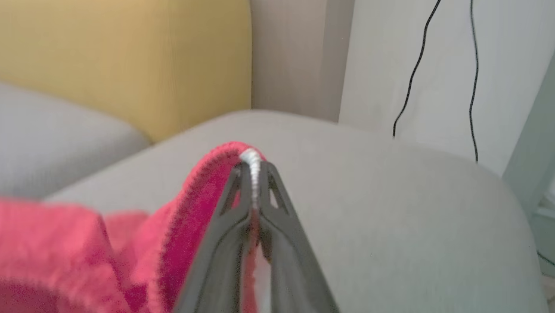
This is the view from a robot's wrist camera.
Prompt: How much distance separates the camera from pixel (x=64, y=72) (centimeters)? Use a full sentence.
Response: The distance between the lens and pixel (x=64, y=72) is 71.5 cm.

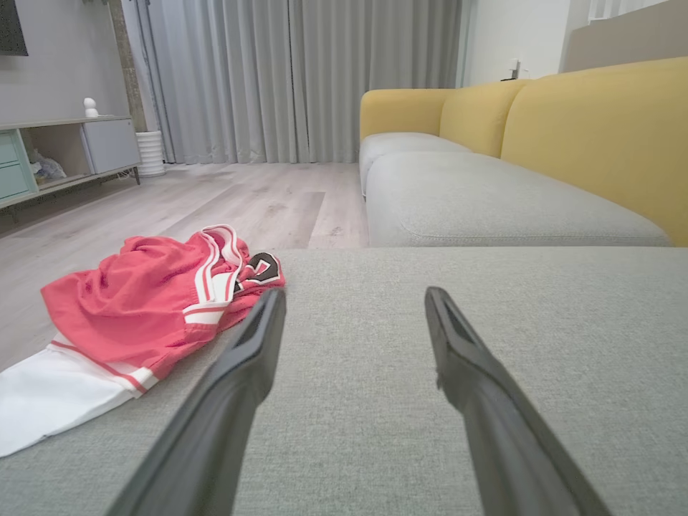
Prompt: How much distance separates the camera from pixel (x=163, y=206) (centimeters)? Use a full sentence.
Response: The distance between the lens and pixel (x=163, y=206) is 218.8 cm.

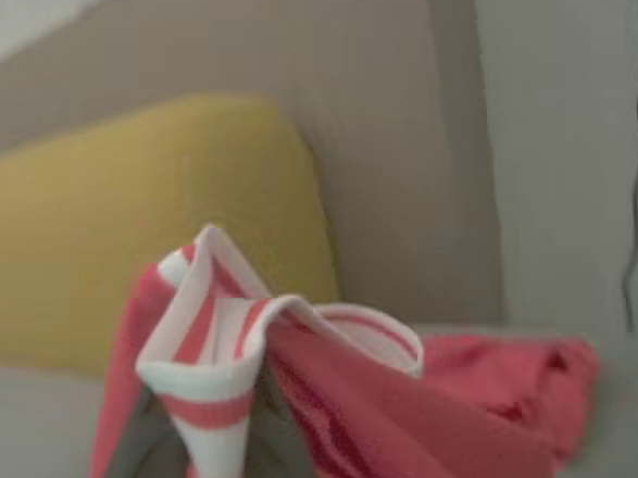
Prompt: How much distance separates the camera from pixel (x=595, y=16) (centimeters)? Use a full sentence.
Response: The distance between the lens and pixel (x=595, y=16) is 89.2 cm.

